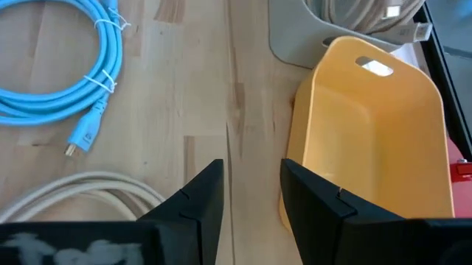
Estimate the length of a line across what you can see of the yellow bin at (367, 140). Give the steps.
Actual span ≈ 15.9 cm
Opposite edges: (299, 87), (448, 162)
Span in pixels = √((448 − 299)² + (162 − 87)²) = 167 px
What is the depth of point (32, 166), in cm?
18.5
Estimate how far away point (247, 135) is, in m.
0.254
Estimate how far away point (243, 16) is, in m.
0.298
